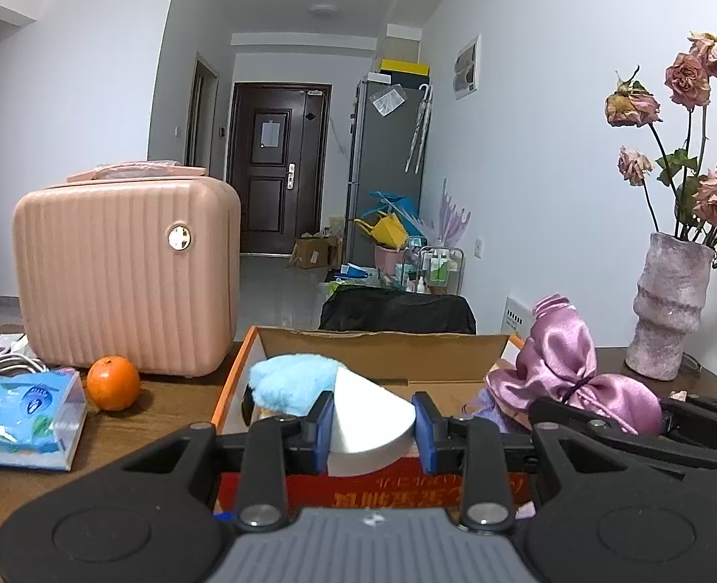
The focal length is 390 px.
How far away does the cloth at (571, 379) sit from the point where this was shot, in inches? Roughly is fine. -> Maybe 7 inches.
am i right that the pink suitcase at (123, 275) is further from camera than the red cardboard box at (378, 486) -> yes
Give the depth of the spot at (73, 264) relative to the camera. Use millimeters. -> About 366 millimeters.
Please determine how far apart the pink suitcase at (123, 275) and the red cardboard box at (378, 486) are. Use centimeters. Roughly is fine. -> About 34 centimeters.
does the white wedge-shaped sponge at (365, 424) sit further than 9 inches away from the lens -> no
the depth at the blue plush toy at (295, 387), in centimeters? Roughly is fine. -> That's 28 centimeters.
